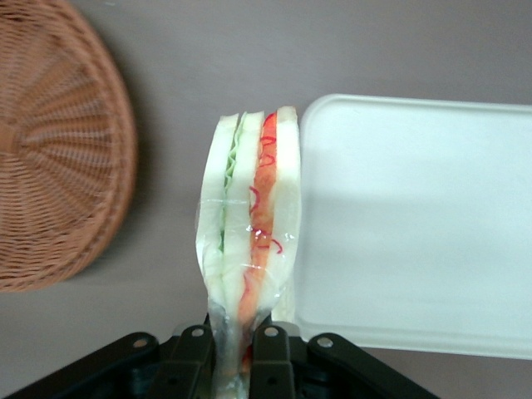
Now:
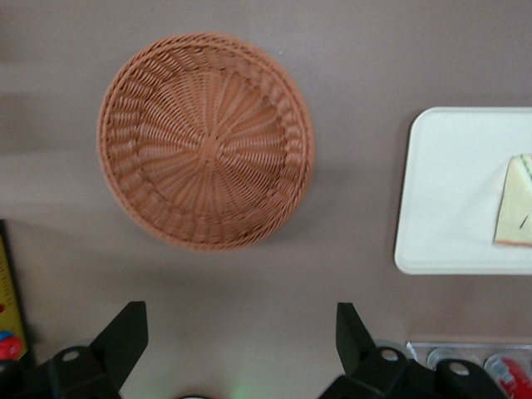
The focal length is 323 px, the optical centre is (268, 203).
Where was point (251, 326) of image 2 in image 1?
out of view
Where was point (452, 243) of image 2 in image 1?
[373, 303]
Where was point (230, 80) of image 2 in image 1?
[31, 38]
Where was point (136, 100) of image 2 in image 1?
out of view
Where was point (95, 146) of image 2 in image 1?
out of view
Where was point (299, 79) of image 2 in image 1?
[139, 45]
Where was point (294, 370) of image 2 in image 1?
out of view
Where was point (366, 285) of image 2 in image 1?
hidden
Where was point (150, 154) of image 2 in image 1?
out of view
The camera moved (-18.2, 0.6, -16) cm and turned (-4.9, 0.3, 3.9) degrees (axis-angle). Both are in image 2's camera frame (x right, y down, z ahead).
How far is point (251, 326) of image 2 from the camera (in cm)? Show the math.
Same point in image 1: out of view, so can't triangulate
Depth ≈ 58.2 cm
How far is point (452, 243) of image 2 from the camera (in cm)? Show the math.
Same point in image 1: (373, 303)
Lens distortion: small
Corrected for the turn = (373, 303) rotated by (4.9, -0.3, -3.9) degrees = (374, 266)
Parallax in x = 374 - 452 = -78 px
Pixels from centre = 374 - 268 = 106 px
Depth = (focal length · move right - pixels from centre · move ahead) / parallax = (323 · (-18.2) - 106 · (-16)) / (-78) = (-5878.6 - (-1696)) / (-78) = -4182.6 / (-78) = 53.6 cm
